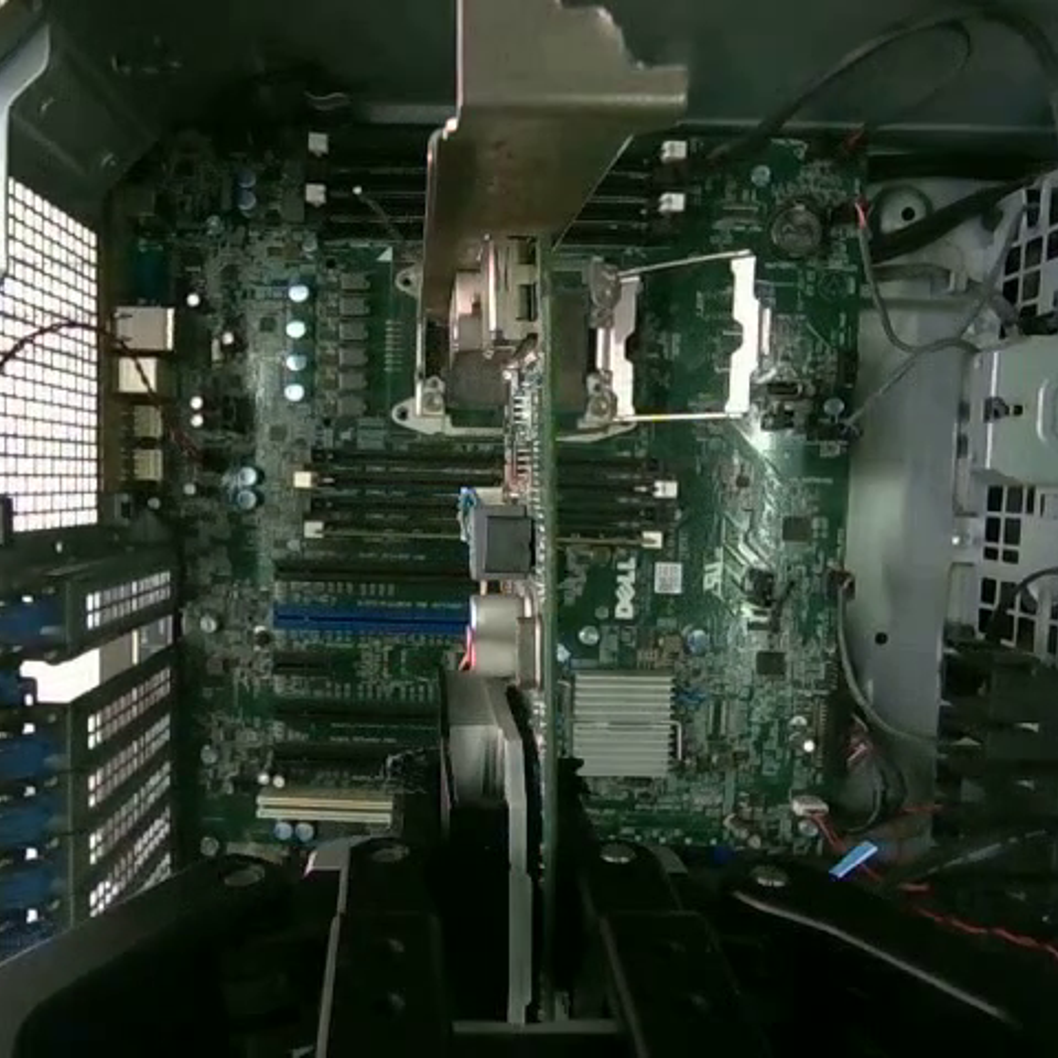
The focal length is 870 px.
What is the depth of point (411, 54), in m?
0.308
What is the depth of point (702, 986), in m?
0.078
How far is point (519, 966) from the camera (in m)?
0.113
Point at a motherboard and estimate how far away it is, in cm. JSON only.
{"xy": [668, 430], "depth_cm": 36.7}
